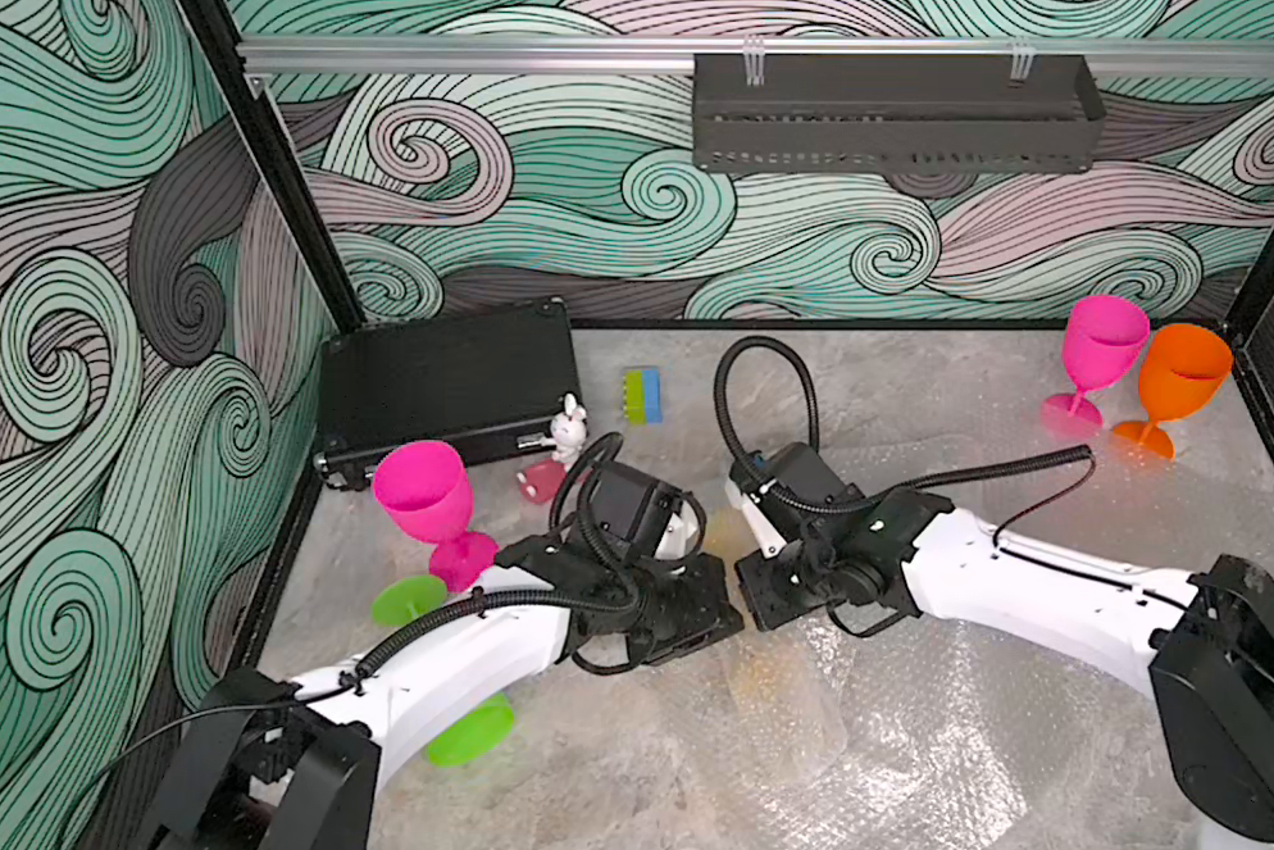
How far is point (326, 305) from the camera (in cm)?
121.6
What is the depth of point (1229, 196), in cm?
113.4
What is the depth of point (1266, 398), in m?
1.226
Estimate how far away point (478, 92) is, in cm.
102.4
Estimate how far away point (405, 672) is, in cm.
50.2
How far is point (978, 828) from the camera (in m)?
0.813
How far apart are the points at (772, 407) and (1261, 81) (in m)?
0.653
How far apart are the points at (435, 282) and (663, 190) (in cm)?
34.2
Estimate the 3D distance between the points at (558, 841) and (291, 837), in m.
0.445
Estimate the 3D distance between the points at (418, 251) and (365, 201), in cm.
8.5
